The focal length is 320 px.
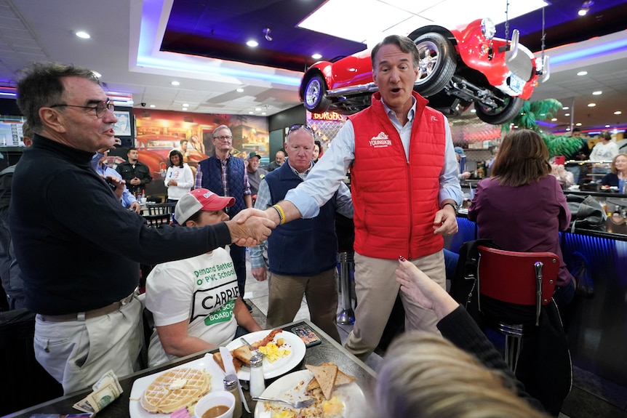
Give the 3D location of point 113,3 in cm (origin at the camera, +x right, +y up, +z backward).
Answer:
(-241, 247, -385)

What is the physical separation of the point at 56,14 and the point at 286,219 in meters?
4.77

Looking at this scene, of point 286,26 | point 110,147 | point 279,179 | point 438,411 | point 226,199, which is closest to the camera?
point 438,411

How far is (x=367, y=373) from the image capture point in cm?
109

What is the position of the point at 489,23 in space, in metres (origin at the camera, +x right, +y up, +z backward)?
(2.09, 2.21, -3.82)

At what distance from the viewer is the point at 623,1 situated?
549 centimetres

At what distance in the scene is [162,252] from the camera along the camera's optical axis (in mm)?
1240

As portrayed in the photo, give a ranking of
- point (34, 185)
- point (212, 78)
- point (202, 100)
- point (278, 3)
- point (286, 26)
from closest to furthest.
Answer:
point (34, 185) < point (278, 3) < point (286, 26) < point (212, 78) < point (202, 100)

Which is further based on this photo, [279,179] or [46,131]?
[279,179]

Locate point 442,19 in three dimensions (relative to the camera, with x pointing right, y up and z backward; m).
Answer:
(2.24, 3.29, -5.55)

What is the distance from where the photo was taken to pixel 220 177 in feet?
12.4

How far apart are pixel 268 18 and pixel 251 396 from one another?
645cm

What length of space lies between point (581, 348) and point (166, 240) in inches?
120

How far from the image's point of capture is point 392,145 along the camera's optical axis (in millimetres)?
1658

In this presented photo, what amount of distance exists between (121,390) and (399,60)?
181 cm

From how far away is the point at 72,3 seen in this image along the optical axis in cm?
382

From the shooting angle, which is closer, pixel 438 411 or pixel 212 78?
pixel 438 411

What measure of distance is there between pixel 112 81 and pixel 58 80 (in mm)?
7614

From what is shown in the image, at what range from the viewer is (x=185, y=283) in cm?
149

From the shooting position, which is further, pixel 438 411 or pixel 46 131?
pixel 46 131

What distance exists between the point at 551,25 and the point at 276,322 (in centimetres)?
789

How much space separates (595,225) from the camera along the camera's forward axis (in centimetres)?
228

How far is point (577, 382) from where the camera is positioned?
2.31 meters
